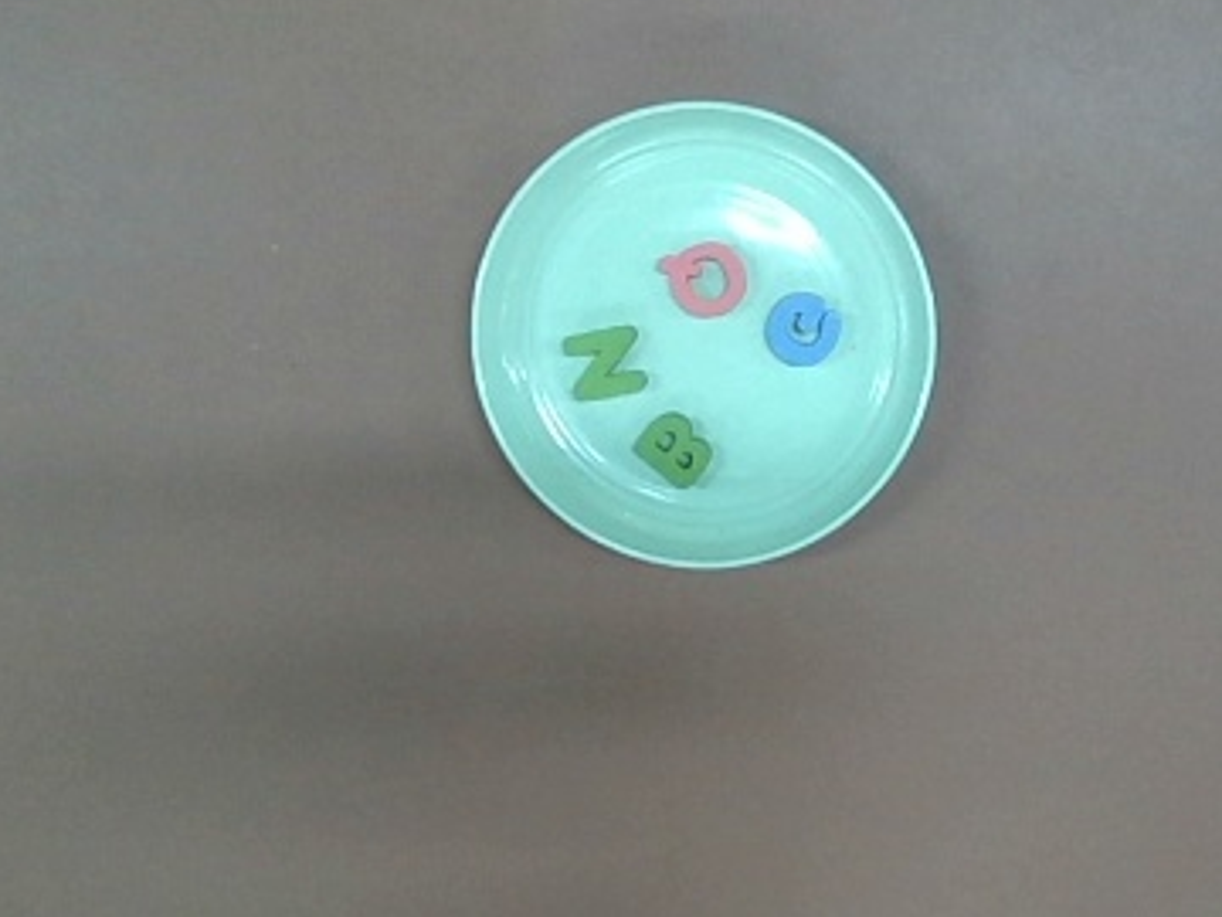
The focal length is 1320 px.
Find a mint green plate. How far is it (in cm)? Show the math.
Pixel: (707, 317)
Edge pixels: (473, 334), (935, 334)
Span in the image = 935 - 473 = 462 px
Actual span ≈ 19.8 cm
Distance = focal length · actual span / span in the image = 1320 · 19.8 / 462 = 56.6 cm
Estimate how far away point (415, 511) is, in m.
0.597
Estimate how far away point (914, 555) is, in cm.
59.8
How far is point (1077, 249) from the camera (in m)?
0.574
